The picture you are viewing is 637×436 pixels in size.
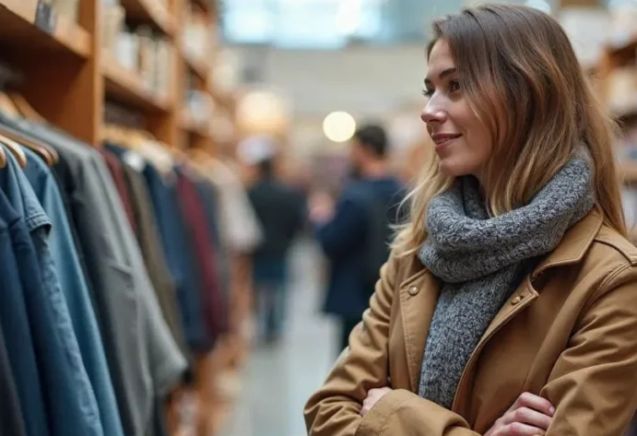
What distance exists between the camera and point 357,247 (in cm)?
448

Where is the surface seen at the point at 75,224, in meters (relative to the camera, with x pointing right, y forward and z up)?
(-0.56, 2.09, -0.01)

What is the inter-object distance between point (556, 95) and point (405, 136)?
8.35 meters

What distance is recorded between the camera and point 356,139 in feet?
14.7

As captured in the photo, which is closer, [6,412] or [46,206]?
[6,412]

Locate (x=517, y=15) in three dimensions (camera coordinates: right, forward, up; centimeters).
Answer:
(37, 172, 38)

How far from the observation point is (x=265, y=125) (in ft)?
36.5

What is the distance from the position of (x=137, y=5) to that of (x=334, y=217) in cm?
144

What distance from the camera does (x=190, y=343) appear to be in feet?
12.0

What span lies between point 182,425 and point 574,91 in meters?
2.99

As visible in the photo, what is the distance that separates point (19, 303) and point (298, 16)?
13.5 meters

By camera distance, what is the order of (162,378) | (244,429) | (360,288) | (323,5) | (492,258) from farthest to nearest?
(323,5) → (244,429) → (360,288) → (162,378) → (492,258)

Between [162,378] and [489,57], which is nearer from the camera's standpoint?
[489,57]

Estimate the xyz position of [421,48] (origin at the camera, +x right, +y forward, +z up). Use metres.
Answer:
(1.63, 14.53, 2.68)

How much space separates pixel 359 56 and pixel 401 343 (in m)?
13.8

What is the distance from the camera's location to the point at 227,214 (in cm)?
742

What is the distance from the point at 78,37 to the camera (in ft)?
8.39

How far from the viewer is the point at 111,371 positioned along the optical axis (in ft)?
6.77

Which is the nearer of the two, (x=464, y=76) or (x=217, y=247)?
(x=464, y=76)

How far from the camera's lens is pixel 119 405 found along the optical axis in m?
2.07

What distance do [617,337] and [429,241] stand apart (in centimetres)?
42

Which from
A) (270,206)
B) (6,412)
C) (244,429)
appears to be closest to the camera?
(6,412)

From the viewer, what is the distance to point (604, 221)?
173 cm
